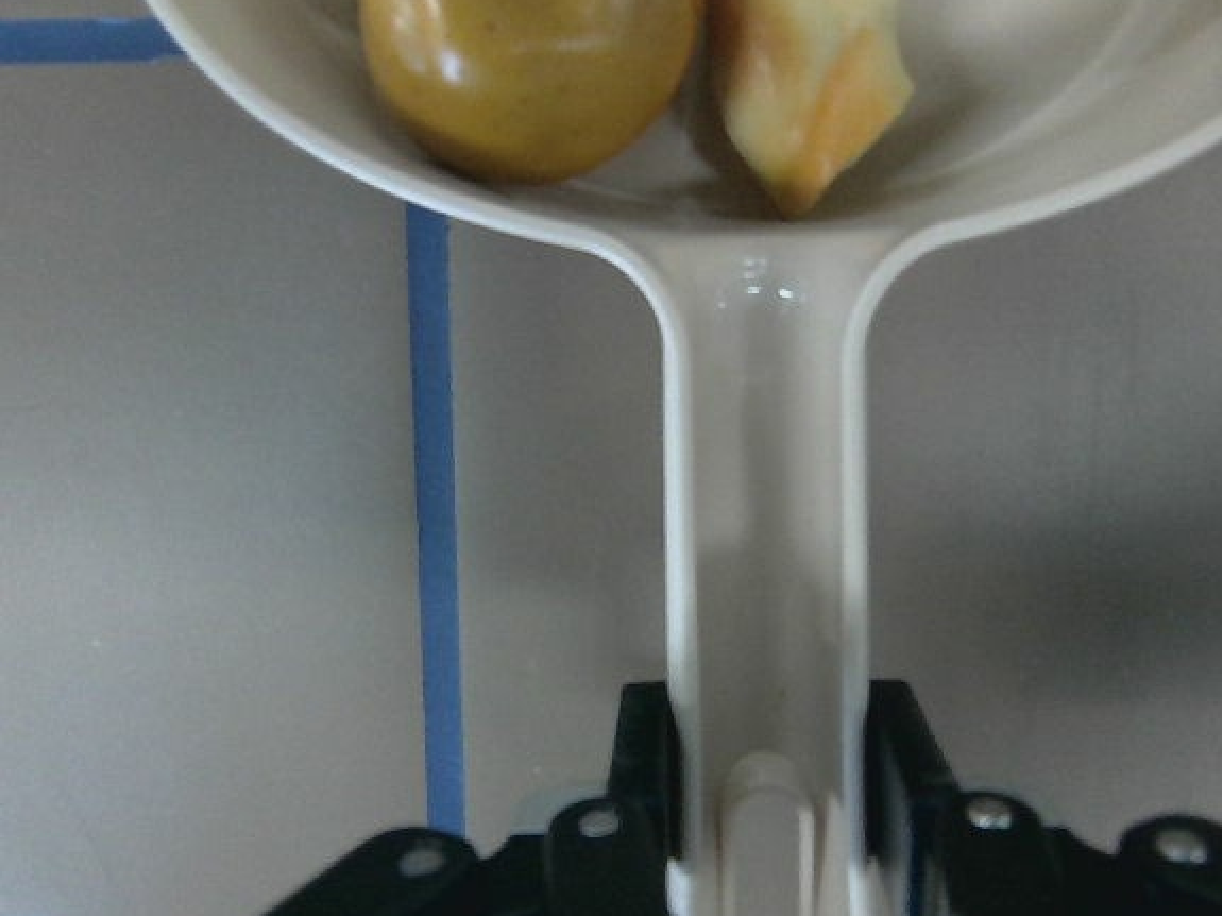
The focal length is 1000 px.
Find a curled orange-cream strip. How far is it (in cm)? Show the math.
Position in the image: (808, 83)
Edges: (719, 102), (908, 102)
Span in the image = 908 - 719 = 189 px
Actual span ≈ 3.6 cm
Depth = focal length × actual span / span in the image = 1000 × 3.6 / 189 = 19.0 cm
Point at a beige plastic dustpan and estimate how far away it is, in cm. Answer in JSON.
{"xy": [766, 519], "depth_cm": 15.6}
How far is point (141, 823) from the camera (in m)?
0.259
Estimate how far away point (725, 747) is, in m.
0.154
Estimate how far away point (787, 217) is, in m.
0.193
